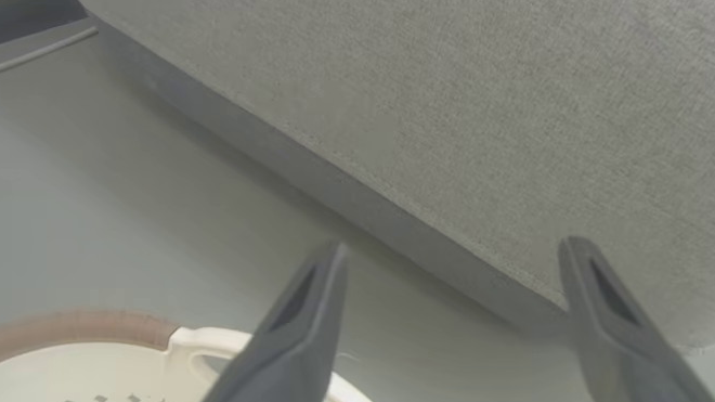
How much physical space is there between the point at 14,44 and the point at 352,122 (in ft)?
1.30

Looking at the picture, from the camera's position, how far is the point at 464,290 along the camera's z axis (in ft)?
1.20

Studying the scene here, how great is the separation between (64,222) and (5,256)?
4.4cm

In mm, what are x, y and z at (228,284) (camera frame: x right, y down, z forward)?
(-94, 63, 422)

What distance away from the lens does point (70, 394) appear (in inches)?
8.88

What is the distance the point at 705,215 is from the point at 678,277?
1.62 inches

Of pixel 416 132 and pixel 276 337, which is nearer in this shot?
pixel 276 337

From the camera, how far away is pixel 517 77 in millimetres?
255

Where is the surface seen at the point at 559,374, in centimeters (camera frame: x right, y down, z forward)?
(16.8, 14.6, 41.8)

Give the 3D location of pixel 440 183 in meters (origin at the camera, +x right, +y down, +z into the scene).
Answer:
(0.049, -0.011, 0.311)

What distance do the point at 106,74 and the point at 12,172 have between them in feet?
0.48

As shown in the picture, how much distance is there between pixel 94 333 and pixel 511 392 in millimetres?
303

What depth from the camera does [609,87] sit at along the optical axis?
23.2cm

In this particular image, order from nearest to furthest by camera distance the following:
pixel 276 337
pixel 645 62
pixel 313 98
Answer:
pixel 276 337
pixel 645 62
pixel 313 98

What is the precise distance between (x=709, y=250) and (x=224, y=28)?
30.7 centimetres

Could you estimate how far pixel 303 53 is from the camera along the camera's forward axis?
32.2 cm

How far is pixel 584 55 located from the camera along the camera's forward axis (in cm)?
23.3

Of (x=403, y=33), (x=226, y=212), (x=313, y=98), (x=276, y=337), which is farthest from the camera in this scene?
(x=226, y=212)

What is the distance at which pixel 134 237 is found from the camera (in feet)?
1.42

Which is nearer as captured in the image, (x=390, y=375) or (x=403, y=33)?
(x=403, y=33)

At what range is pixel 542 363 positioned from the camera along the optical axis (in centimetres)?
42.2

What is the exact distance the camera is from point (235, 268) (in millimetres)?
434

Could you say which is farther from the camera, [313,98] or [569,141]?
[313,98]
